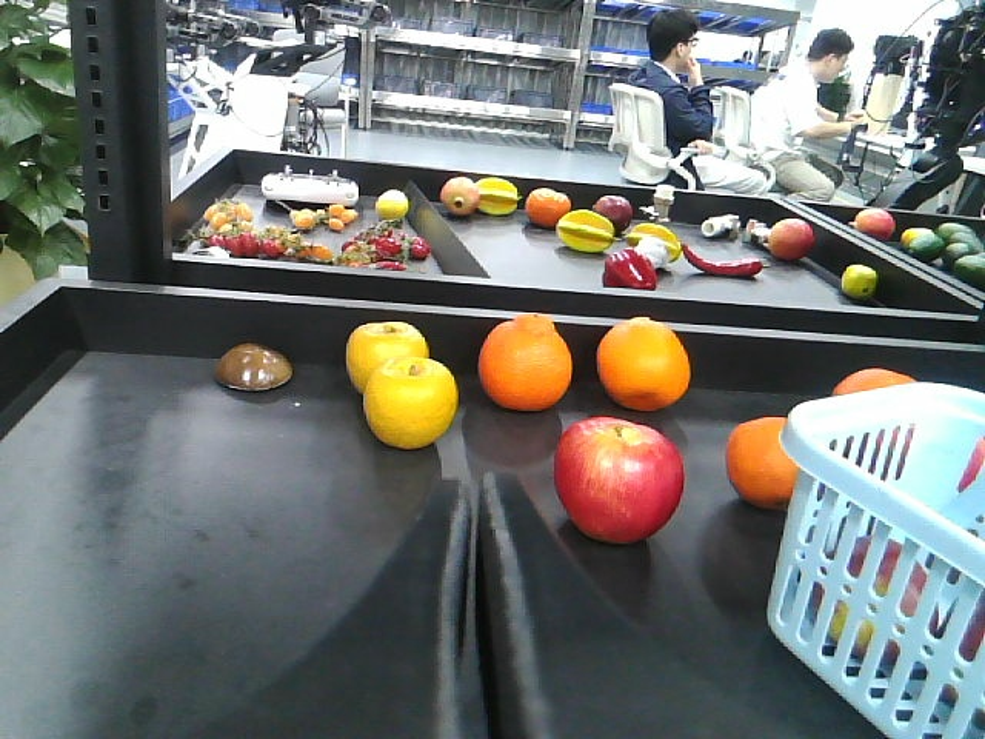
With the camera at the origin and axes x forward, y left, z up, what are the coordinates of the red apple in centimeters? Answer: (55.1, -9.9, -9.0)
